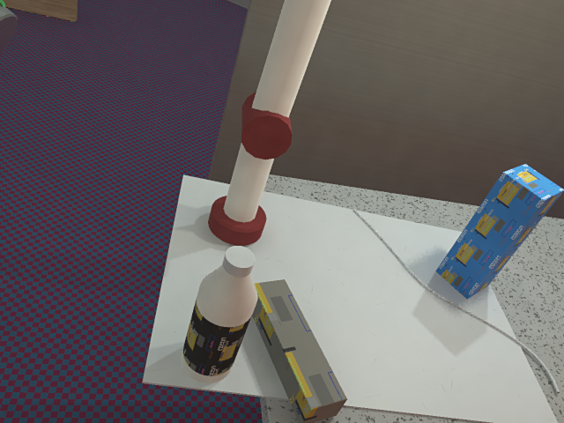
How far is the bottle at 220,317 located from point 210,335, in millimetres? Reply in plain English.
Roughly 32 mm in a straight line.
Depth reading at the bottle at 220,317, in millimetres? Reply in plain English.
About 488 mm.
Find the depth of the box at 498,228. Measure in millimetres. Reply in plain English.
The camera is 735 mm from the box at 498,228.
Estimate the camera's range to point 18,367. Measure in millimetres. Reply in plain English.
That's 1178 mm.
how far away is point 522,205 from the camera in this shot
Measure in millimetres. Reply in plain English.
About 701 mm.
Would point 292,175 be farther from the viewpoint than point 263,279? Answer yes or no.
yes
